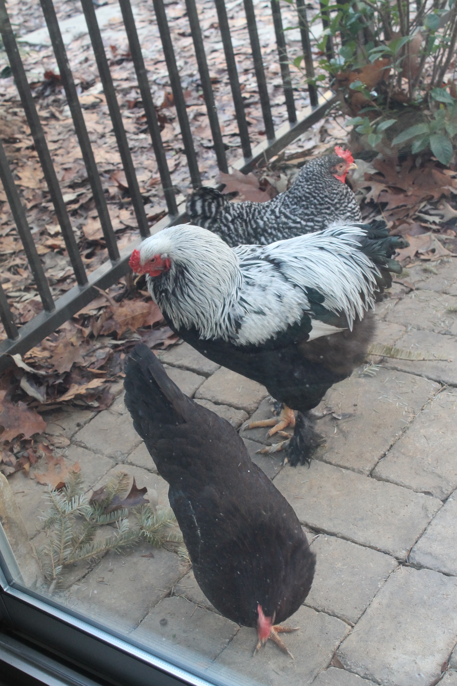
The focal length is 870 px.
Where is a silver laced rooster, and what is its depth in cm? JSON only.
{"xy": [274, 308], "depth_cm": 130.1}
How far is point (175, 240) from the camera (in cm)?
128.1
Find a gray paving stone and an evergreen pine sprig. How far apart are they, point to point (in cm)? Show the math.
Gray paving stone: pixel (358, 506), depth: about 114.7 cm
Evergreen pine sprig: pixel (85, 520), depth: about 118.9 cm
Gap in the image plane: about 36.8 cm
Depth gap = 118.9 - 114.7 = 4.2 cm
Total distance = sqrt(gap in the image plane^2 + depth gap^2) = sqrt(36.8^2 + 4.2^2) = 37.0 cm
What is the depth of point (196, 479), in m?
1.113
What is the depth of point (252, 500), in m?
1.093
